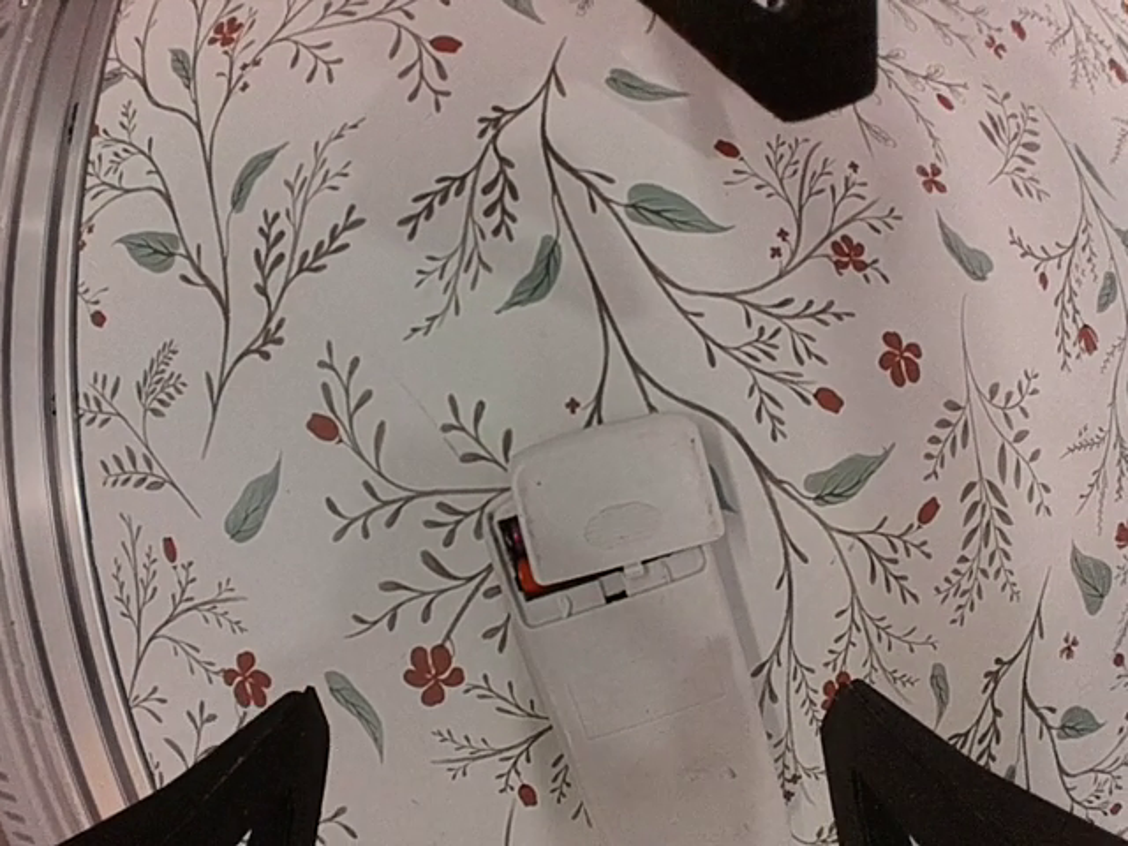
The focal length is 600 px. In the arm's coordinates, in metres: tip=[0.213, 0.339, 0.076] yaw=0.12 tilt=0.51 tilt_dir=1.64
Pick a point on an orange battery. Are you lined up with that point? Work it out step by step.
Orange battery: at (522, 568)
Spot straight below the gripper: (568, 646)
Offset right in the image ≈ -0.011 m
Offset up in the image ≈ 0.019 m
Image right, in the arm's axes = (cos(yaw), sin(yaw)) = (cos(0.12), sin(0.12)) = (0.993, 0.120)
Image up, in the arm's axes = (-sin(yaw), cos(yaw)) = (-0.120, 0.993)
Move = offset right · image right + offset up · image up = -0.011 · (0.993, 0.120) + 0.019 · (-0.120, 0.993) = (-0.013, 0.018) m
Goal = tip + move = (0.213, 0.339) + (-0.013, 0.018) = (0.200, 0.357) m
Length of the move = √((-0.013)² + 0.018²) = 0.022 m
Lined up (within 0.02 m)? 0.022 ≥ 0.02, so no
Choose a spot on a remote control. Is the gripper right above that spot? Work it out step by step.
Remote control: at (651, 704)
Spot straight below the gripper: (568, 646)
Offset right in the image ≈ 0.021 m
Offset up in the image ≈ -0.017 m
Image right, in the arm's axes = (cos(yaw), sin(yaw)) = (cos(0.12), sin(0.12)) = (0.993, 0.120)
Image up, in the arm's axes = (-sin(yaw), cos(yaw)) = (-0.120, 0.993)
Move = offset right · image right + offset up · image up = 0.021 · (0.993, 0.120) + (-0.017) · (-0.120, 0.993) = (0.023, -0.014) m
Goal = tip + move = (0.213, 0.339) + (0.023, -0.014) = (0.236, 0.325) m
Length of the move = √(0.023² + (-0.014)²) = 0.027 m
Lined up (within 0.02 m)? 0.027 ≥ 0.02, so no
